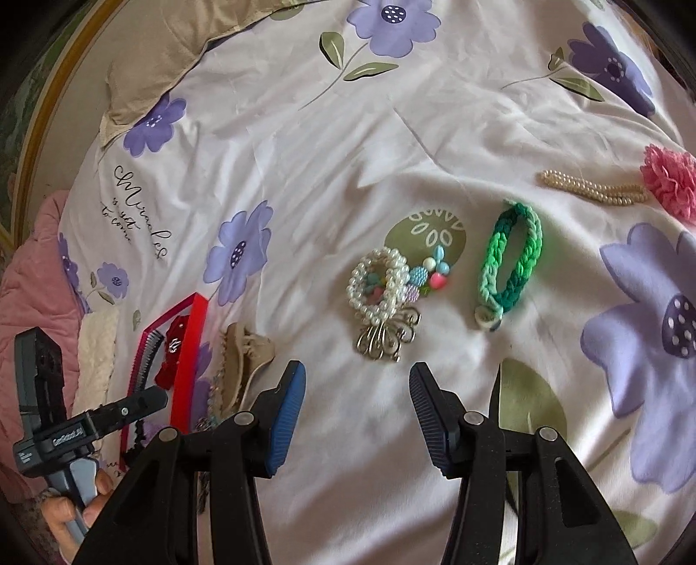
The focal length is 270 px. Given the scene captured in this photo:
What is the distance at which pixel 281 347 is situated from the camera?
9.40 inches

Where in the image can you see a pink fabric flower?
(672, 181)

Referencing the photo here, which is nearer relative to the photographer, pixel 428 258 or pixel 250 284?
pixel 428 258

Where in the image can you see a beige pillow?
[152, 74]

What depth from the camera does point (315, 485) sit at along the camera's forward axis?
14.3 centimetres

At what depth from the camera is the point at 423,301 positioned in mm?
182

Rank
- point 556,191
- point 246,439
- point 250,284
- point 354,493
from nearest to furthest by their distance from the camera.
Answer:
point 246,439 < point 354,493 < point 556,191 < point 250,284

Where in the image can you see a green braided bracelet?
[511,261]

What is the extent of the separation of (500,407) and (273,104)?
50.7 centimetres

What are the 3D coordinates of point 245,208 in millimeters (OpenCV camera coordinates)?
(-179, -150, 405)

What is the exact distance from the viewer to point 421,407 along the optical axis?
0.10 m

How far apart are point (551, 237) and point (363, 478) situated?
0.629 ft

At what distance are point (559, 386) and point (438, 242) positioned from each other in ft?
0.44

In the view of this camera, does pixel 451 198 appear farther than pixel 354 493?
Yes

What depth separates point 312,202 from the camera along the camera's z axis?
31.9 cm

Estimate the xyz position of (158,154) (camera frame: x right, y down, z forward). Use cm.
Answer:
(-38.7, -28.5, 37.2)

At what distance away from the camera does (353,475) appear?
0.14 metres

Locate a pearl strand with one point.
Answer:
[594,189]

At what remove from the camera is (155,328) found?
417mm

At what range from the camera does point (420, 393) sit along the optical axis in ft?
0.32
